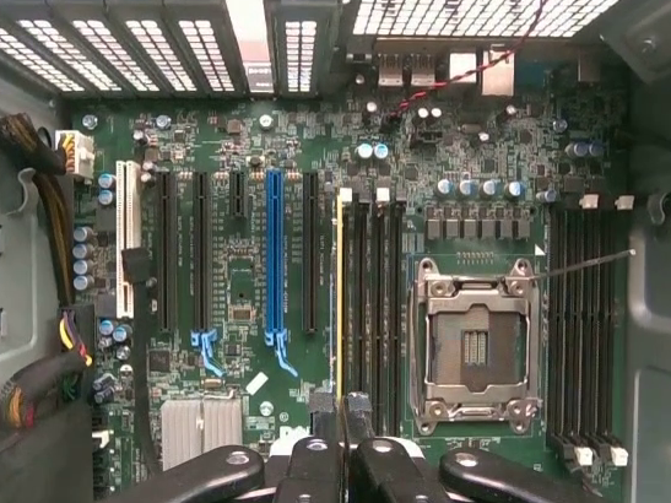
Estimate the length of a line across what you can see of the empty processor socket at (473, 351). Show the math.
Actual size ≈ 8.4 cm
Opposite edges: (473, 275), (473, 421)
Size in pixels = 421 − 275 = 146 px
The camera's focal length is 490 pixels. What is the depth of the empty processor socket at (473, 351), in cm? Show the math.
Depth = focal length × actual size / size in pixels = 490 × 8.4 / 146 = 28.2 cm
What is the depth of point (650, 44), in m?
0.211
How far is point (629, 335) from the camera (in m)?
0.283
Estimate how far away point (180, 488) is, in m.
0.088
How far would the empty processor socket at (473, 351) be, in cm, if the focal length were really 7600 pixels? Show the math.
Depth = focal length × actual size / size in pixels = 7600 × 8.4 / 146 = 437.3 cm
